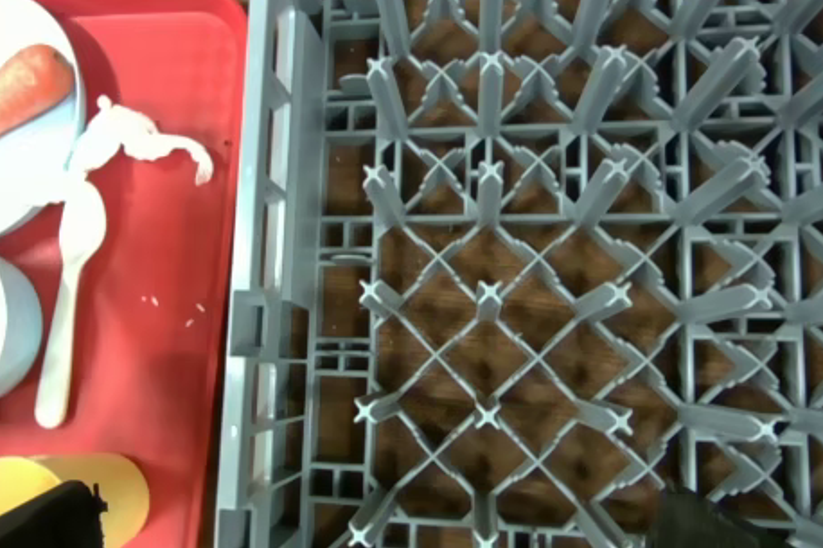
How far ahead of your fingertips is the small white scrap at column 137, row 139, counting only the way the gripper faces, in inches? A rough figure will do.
approximately 12 in

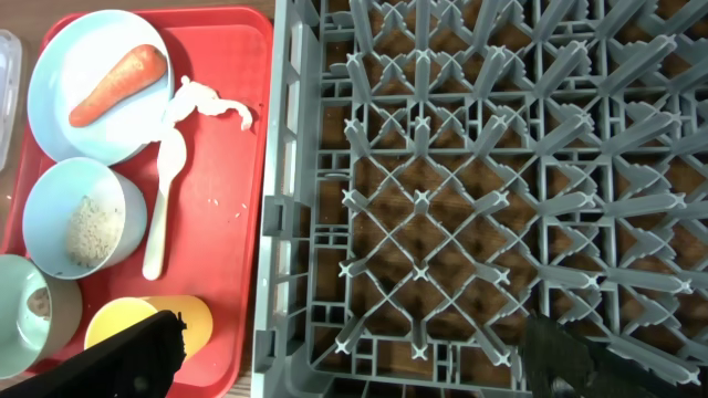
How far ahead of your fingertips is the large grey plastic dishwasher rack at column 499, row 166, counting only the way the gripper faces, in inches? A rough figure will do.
approximately 9 in

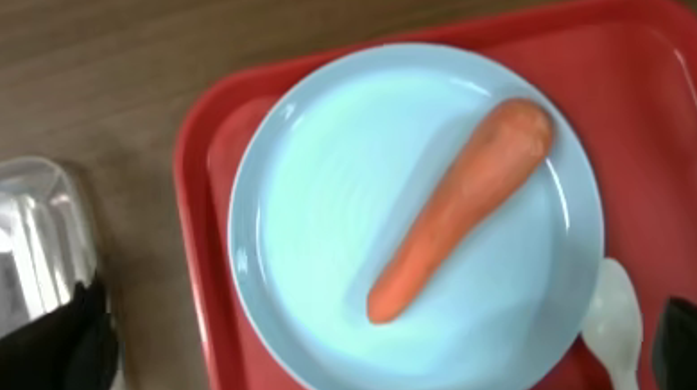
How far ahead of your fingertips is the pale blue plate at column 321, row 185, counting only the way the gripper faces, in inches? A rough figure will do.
approximately 7 in

